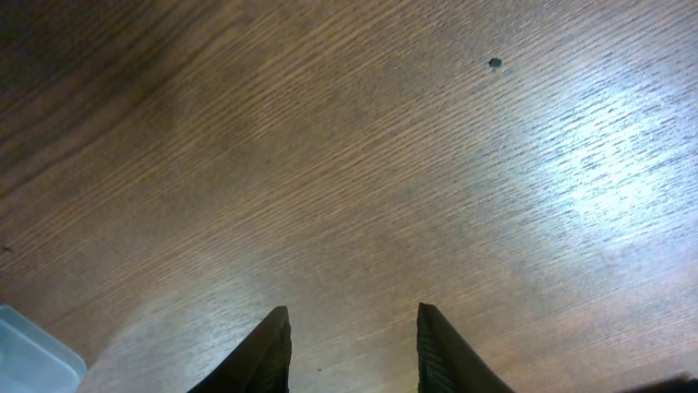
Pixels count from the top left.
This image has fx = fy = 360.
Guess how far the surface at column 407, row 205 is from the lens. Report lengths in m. 0.180 metres.
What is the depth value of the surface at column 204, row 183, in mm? 180 millimetres.
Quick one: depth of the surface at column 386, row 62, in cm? 15.0 centimetres.
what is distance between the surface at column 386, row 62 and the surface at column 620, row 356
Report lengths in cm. 23.0 centimetres.
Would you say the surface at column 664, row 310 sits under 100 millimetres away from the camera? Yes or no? No.
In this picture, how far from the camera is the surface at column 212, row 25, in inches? 5.8 inches.
